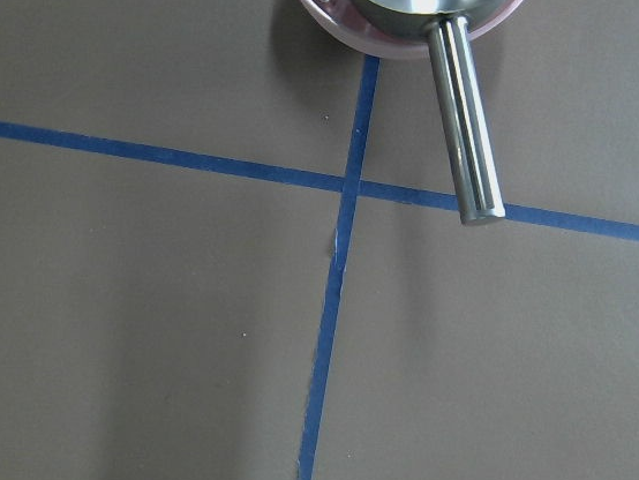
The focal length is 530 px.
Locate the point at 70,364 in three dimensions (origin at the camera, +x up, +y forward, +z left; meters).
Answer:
(-0.078, 0.341, 0.157)

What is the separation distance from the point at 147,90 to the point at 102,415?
0.209 meters

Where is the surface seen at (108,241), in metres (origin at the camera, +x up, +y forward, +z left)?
(-0.001, 0.342, 0.134)

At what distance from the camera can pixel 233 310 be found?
34.1 cm

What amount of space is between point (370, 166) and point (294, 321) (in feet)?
0.363

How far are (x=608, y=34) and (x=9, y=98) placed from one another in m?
0.391

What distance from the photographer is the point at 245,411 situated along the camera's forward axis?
1.116 ft

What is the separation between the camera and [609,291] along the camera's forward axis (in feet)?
1.124

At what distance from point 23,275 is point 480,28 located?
30.8cm

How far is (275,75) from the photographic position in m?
0.344

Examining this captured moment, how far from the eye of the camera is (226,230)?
1.123ft

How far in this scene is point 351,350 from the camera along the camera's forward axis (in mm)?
341

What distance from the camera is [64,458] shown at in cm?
33.9

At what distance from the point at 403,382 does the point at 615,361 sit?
0.455 ft

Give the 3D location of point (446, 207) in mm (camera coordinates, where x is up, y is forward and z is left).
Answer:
(21, 343, -82)

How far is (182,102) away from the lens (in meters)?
0.344

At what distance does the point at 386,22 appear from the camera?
0.255m

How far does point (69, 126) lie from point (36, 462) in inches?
8.40
